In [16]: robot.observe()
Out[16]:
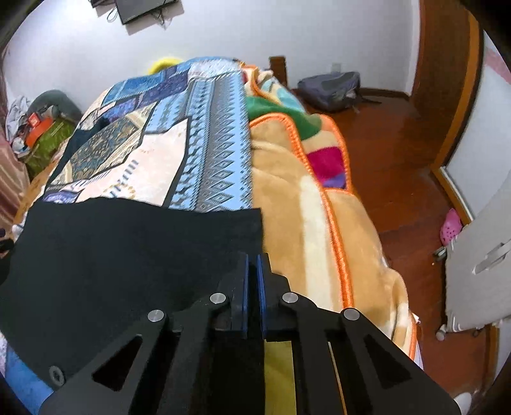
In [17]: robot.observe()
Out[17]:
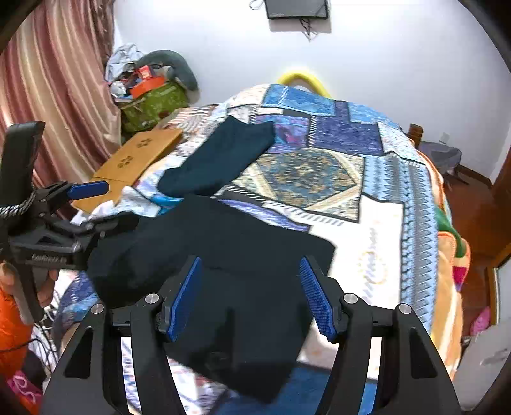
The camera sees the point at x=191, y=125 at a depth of 889 mm.
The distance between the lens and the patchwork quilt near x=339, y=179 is 344 mm.
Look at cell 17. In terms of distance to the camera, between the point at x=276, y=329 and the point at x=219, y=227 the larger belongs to the point at x=219, y=227.
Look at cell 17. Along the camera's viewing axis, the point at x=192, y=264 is 101 mm out.
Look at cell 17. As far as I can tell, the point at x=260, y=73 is 1215 mm from the camera.
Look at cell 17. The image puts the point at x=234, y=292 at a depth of 206 mm.
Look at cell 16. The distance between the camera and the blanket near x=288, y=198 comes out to 181 mm.
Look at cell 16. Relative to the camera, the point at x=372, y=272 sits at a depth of 148 mm.
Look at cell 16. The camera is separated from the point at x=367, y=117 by 1108 mm.
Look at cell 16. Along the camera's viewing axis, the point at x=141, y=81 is 530 mm out.
